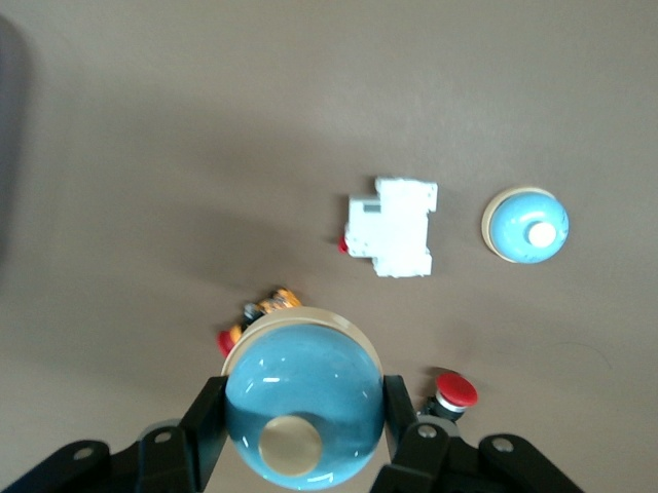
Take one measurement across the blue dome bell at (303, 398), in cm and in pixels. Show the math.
Actual span ≈ 5.5 cm
Opposite edges: (225, 401), (382, 395)
Span in the image = sqrt((382 - 225)^2 + (401 - 395)^2) = 157 px
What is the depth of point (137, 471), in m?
0.103
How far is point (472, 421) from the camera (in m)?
0.396
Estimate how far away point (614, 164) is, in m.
0.326
